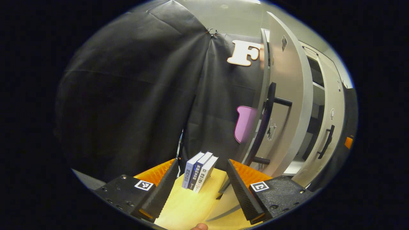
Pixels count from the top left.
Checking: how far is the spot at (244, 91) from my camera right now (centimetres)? 59.6 centimetres
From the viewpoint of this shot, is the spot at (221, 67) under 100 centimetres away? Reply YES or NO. YES
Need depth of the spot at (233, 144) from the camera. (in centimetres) 64.1 centimetres
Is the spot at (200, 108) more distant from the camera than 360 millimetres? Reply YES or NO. YES
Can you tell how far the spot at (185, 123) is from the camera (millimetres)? 669 millimetres
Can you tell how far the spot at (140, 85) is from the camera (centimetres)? 32.8 centimetres
